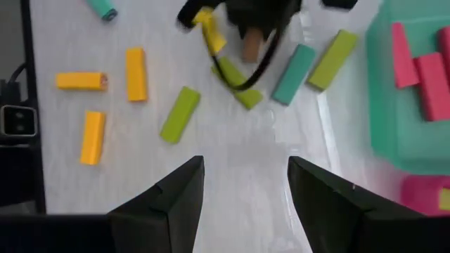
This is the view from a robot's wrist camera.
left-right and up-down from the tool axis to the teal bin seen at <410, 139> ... Right by 21.0 centimetres; down by 5.2 centimetres
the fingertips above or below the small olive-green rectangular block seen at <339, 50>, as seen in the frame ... Below
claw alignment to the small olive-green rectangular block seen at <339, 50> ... Right by 12.9 centimetres; up by 4.6 centimetres
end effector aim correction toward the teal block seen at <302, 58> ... Right by 8.7 centimetres; up by 3.5 centimetres
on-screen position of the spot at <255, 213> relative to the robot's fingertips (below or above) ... Below
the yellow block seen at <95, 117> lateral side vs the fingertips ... Left
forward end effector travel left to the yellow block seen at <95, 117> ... 21.4 centimetres
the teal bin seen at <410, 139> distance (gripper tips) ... 26.4 centimetres
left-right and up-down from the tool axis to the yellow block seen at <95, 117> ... Left by 19.2 centimetres; down by 4.6 centimetres
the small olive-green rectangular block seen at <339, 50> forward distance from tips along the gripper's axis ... 19.2 centimetres
